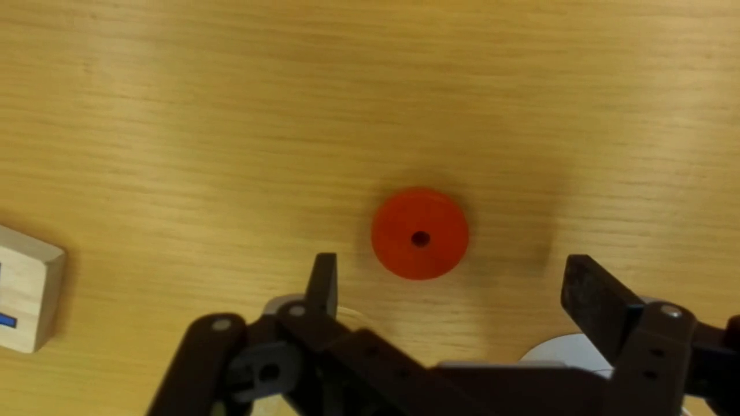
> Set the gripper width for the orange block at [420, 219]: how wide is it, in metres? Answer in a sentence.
The width across the orange block at [420, 219] works out to 0.037 metres.
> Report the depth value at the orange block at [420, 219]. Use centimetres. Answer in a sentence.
The estimated depth of the orange block at [420, 219] from the camera is 15.8 centimetres.
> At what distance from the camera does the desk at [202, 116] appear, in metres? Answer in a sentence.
The distance between the lens and the desk at [202, 116] is 0.157 metres.
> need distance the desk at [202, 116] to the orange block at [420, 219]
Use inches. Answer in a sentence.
The distance from the desk at [202, 116] to the orange block at [420, 219] is 3.5 inches.
